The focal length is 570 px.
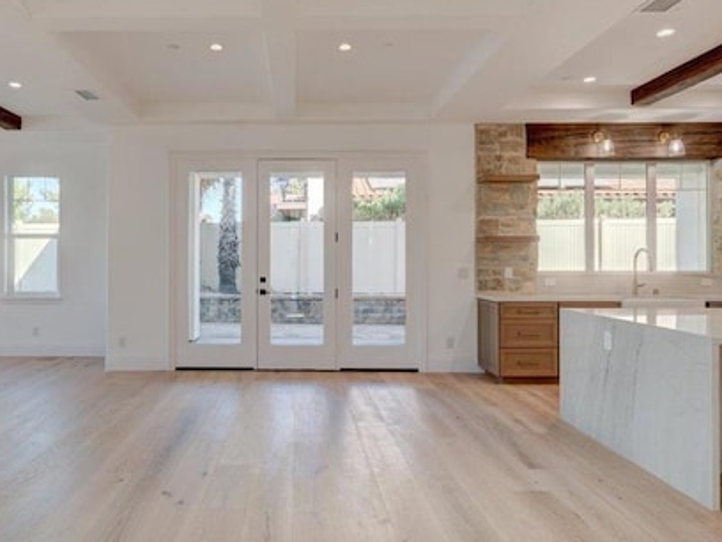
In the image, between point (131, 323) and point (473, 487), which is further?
point (131, 323)

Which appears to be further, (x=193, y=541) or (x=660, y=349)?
(x=660, y=349)

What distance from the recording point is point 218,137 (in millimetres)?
6215

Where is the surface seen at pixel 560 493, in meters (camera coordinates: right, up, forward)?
(1.05, -1.19, 3.30)

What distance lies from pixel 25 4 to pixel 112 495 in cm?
301

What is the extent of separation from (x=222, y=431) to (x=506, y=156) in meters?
4.39

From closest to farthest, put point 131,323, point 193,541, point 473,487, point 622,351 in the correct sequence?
point 193,541
point 473,487
point 622,351
point 131,323

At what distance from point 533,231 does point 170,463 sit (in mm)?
4694

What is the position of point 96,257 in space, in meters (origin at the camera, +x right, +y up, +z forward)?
(-3.43, 0.17, 6.94)

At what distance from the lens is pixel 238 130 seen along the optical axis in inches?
245

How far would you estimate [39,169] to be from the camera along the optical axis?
6864 mm

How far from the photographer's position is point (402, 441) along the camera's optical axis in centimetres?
405

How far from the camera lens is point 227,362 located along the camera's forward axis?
6336mm

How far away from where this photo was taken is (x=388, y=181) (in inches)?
257

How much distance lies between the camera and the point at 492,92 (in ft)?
17.3

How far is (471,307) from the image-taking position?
6.58 m

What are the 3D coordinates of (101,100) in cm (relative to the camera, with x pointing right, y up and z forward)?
(-255, 168, 519)

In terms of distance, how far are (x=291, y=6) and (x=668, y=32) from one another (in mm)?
2876

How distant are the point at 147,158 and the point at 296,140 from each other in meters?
1.72

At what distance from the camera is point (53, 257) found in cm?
698

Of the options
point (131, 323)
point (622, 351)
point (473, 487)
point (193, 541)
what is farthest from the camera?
point (131, 323)

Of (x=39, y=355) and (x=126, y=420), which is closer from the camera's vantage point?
(x=126, y=420)

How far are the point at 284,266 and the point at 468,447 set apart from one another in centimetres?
309
